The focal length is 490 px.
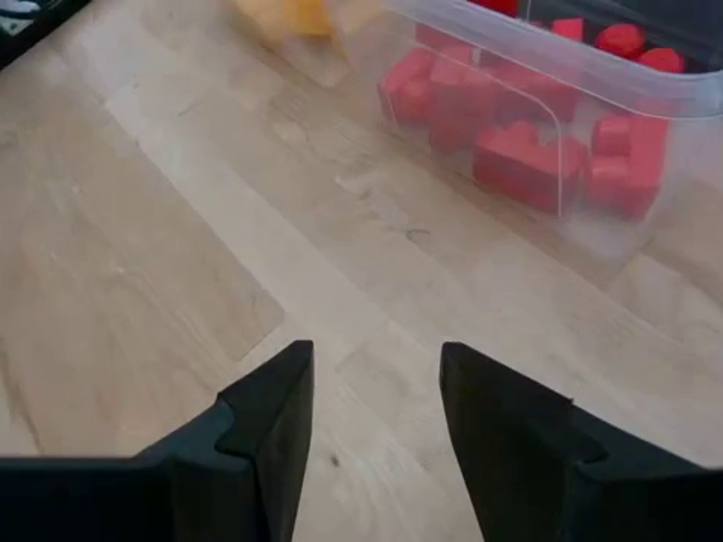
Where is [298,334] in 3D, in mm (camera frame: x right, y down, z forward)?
(-42, 42, 319)

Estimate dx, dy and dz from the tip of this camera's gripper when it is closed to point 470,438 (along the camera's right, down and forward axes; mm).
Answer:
(15, 11, -20)

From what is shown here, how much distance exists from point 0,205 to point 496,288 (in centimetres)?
48.1

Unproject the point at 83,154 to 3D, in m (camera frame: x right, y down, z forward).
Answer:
(-0.279, -0.117, 0.471)

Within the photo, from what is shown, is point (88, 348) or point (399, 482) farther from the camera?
point (88, 348)

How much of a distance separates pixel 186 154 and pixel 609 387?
37.6 cm

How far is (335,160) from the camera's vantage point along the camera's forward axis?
384 millimetres

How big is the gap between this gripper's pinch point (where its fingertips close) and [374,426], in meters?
0.184

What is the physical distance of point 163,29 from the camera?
1.786 feet

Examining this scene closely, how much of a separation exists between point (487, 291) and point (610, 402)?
0.292 feet

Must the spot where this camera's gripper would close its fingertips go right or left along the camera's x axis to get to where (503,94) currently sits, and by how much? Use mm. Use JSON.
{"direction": "right", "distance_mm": 65}

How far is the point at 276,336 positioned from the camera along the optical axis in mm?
322

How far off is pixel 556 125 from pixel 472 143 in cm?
7.6

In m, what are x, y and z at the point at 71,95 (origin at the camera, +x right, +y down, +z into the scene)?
(-0.328, -0.198, 0.529)

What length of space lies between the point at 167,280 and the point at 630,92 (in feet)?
1.049

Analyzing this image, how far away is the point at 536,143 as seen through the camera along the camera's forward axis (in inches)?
10.08

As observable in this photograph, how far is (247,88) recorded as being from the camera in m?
0.455

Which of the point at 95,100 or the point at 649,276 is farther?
the point at 95,100

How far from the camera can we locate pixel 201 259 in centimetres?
37.0

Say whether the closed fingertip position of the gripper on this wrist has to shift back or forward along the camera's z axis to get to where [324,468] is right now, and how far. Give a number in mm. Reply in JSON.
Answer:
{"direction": "forward", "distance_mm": 165}

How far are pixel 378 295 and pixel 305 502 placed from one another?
0.131 m

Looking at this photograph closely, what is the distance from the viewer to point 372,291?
0.321 meters

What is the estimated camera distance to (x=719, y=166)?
0.306 m

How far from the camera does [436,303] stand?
1.007ft

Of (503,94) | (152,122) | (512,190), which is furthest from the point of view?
(152,122)

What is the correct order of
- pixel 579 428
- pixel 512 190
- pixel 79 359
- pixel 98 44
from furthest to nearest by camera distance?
pixel 98 44, pixel 79 359, pixel 512 190, pixel 579 428
